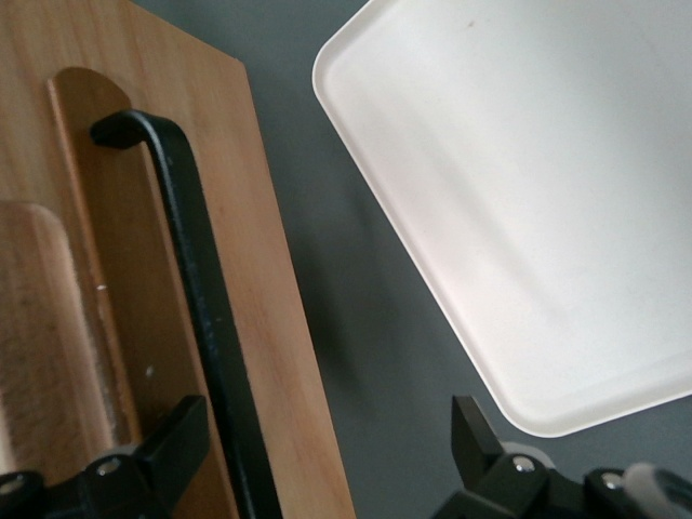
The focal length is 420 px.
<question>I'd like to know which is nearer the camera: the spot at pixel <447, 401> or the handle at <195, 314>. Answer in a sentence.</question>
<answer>Weighing the spot at pixel <447, 401> against the handle at <195, 314> for camera distance, the nearer is the handle at <195, 314>.</answer>
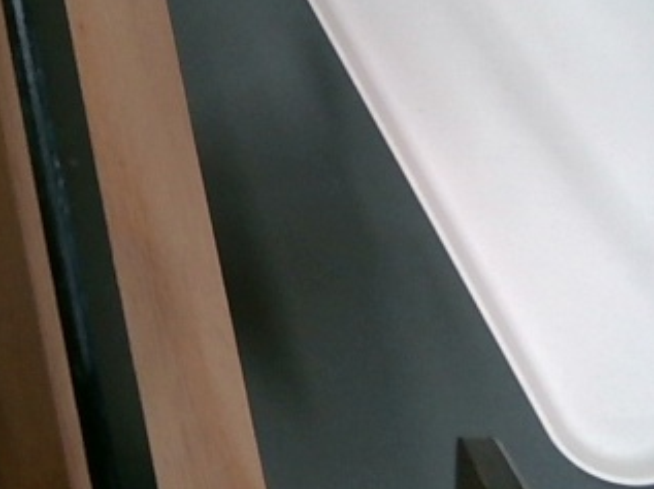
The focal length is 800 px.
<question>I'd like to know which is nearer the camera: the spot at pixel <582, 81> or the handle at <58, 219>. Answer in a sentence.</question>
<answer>Weighing the spot at pixel <582, 81> against the handle at <58, 219> for camera distance, the nearer is the handle at <58, 219>.</answer>
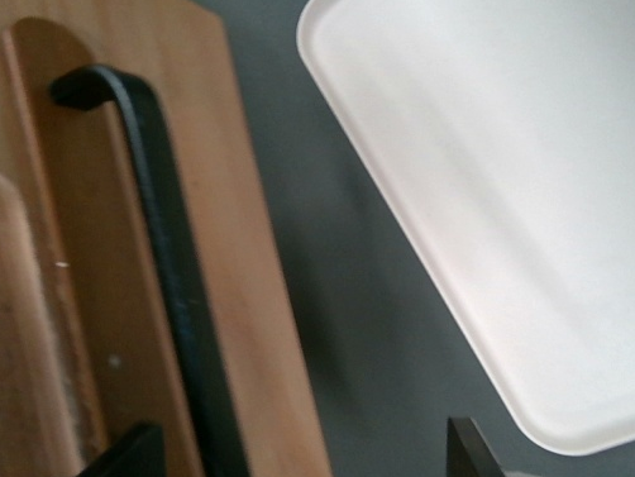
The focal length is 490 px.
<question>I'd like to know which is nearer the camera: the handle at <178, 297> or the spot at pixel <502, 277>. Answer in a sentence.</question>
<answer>Weighing the handle at <178, 297> against the spot at pixel <502, 277> for camera distance, the nearer is the handle at <178, 297>.</answer>
